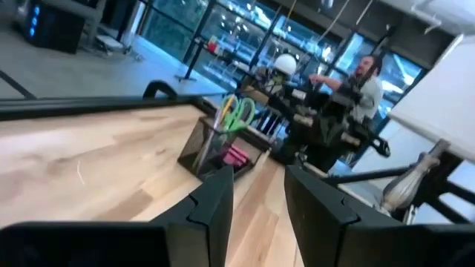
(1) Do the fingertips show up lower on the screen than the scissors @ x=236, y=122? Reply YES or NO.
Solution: YES
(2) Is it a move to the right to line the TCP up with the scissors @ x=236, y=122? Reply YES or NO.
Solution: NO
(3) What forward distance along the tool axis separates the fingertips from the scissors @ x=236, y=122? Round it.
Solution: approx. 15 inches
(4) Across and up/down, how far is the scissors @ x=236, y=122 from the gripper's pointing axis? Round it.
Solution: 1 inch to the left, then 4 inches down
